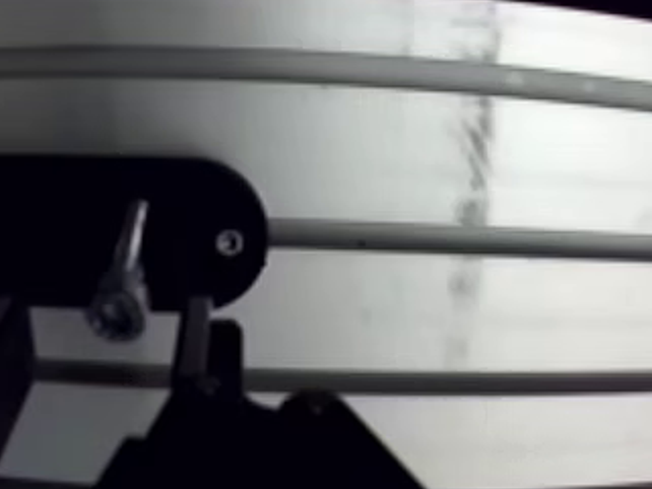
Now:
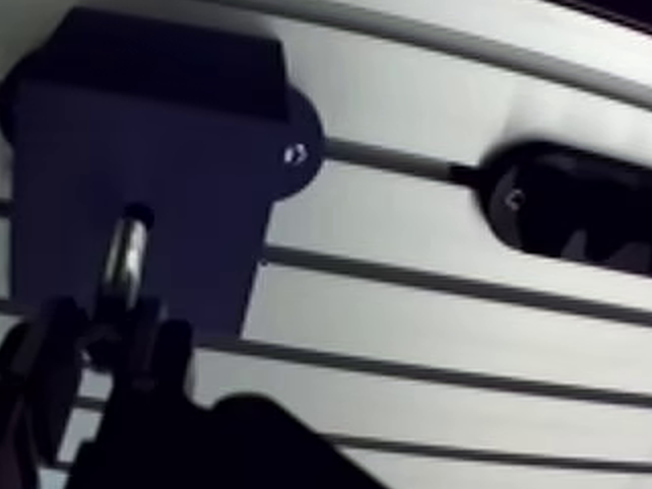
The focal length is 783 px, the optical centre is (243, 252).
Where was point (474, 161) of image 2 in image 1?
out of view
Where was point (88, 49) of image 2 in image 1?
out of view
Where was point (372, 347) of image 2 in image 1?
out of view
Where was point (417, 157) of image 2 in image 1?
out of view
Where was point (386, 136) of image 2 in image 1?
out of view
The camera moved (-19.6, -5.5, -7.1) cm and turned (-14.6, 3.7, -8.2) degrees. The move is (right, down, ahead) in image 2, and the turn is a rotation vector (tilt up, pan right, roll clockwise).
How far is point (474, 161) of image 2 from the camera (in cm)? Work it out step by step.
Same point in image 1: out of view, so can't triangulate
Depth ≈ 28.6 cm
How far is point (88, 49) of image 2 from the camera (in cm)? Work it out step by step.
Same point in image 1: out of view, so can't triangulate
Depth ≈ 22.4 cm
